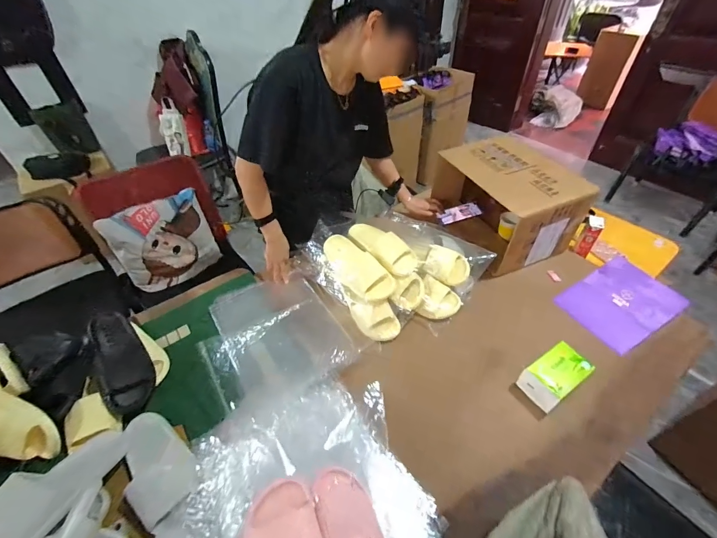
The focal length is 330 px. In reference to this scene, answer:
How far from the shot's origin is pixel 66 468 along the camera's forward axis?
2.006ft

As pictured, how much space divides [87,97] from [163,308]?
169.2cm

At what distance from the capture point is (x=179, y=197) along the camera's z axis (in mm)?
1288

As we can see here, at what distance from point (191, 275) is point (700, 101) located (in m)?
2.724

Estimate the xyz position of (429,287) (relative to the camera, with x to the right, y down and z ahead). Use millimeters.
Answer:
(192, 49, 904)

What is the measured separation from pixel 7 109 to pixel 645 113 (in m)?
3.457

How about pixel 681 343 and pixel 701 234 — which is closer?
pixel 681 343

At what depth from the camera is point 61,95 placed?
1.746m

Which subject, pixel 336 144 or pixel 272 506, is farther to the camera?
pixel 336 144

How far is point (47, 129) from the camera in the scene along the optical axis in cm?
177.1

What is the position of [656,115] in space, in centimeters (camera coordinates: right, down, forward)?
(175.8, -90.5, 197.2)

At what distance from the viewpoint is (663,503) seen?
32.37 inches

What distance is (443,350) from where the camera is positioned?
87.3 centimetres

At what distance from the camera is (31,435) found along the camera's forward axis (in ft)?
2.177

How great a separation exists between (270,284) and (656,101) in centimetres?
245.9

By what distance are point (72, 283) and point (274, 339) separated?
41.47 inches

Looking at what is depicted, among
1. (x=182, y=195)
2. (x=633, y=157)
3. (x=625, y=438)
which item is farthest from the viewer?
(x=633, y=157)

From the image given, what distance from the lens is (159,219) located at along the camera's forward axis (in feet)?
4.164

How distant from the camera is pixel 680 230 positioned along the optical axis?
1.865 m

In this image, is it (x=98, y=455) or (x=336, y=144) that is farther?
(x=336, y=144)

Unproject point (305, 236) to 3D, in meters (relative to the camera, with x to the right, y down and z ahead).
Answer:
(-0.167, -0.102, 1.059)

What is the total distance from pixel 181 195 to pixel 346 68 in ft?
2.739

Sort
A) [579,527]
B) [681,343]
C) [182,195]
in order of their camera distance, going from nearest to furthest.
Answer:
[579,527] → [681,343] → [182,195]
